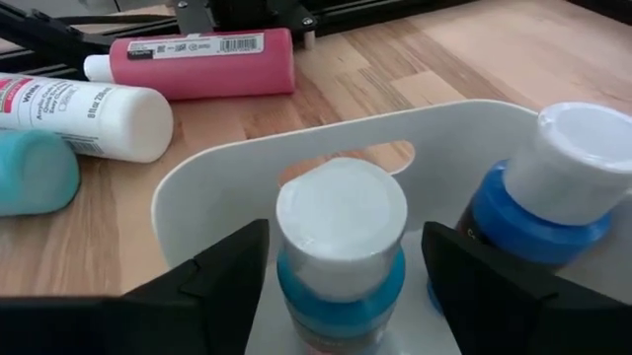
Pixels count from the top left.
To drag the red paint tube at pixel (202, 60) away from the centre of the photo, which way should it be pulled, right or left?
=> left
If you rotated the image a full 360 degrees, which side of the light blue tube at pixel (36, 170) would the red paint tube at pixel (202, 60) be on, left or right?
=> right
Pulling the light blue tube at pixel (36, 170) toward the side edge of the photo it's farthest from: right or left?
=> right
